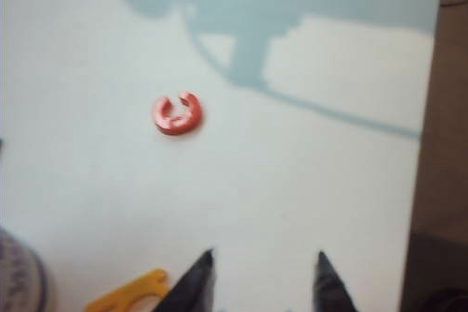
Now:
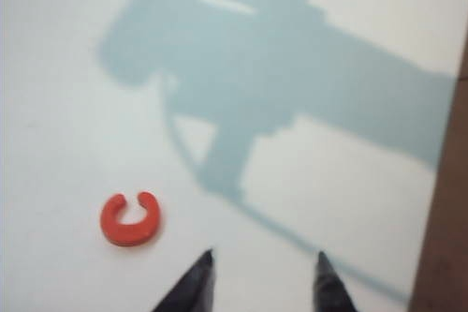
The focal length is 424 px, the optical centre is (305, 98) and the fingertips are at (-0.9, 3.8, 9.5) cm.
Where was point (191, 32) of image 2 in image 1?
out of view
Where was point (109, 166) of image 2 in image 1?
[152, 79]
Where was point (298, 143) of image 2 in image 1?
[308, 38]
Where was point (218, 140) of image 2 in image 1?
[238, 47]
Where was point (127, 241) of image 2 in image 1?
[177, 131]
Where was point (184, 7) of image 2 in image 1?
out of view
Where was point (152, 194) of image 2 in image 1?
[192, 93]
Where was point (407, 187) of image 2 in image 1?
[409, 54]
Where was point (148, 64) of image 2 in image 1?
out of view
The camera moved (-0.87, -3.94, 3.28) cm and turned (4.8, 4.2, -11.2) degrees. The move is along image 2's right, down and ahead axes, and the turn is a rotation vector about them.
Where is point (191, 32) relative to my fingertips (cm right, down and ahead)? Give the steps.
Same point in image 1: out of view, so can't triangulate
Depth ≈ 25.2 cm
Right of the camera = (x − centre x) × depth / focal length = (191 − 305) × 25.2 / 424 = -6.8 cm
Down from the camera = (y − centre y) × depth / focal length = (32 − 98) × 25.2 / 424 = -3.9 cm
Offset = (right, down, depth) − fingertips = (-6.8, -3.9, 25.2) − (-0.9, 3.8, 9.5) = (-5.9, -7.7, 15.7) cm
Between the fingers? no
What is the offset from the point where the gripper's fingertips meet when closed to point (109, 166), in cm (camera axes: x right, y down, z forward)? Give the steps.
Same point in image 1: (152, 79)
Lens distortion: small
Corrected for the turn = (152, 79) rotated by (-4.8, -4.2, 11.2) degrees = (120, 81)
Shift in y = 81 − 166 = -85 px
Pixels from centre = 81 − 98 = -17 px
Depth = (focal length × move down − pixels from centre × move ahead) / shift = (424 × (-3.94) − (-17) × 3.28) / (-85) = (-1670.56 − (-55.76)) / (-85) = -1614.8 / (-85) = 19.0 cm
Right of the camera = (x − centre x) × depth / focal length = (109 − 305) × 19.0 / 424 = -8.8 cm
Down from the camera = (y − centre y) × depth / focal length = (166 − 98) × 19.0 / 424 = 3.0 cm
Offset = (right, down, depth) − fingertips = (-8.8, 3.0, 19.0) − (-0.9, 3.8, 9.5) = (-7.9, -0.8, 9.5) cm
Between the fingers? no
